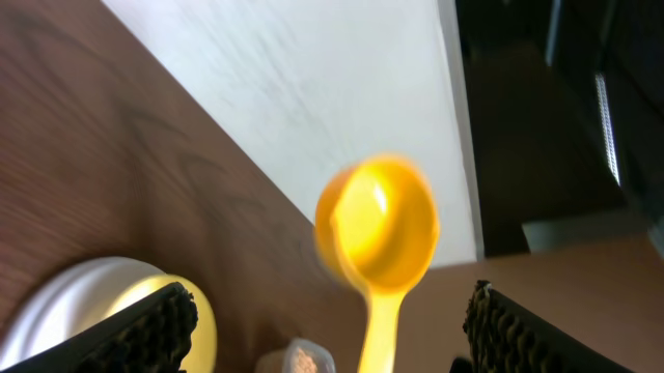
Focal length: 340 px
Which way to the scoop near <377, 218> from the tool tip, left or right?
I'd say right.
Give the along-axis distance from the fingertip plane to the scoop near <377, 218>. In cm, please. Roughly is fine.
The scoop near <377, 218> is 8 centimeters ahead.
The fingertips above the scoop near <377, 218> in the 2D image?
No.
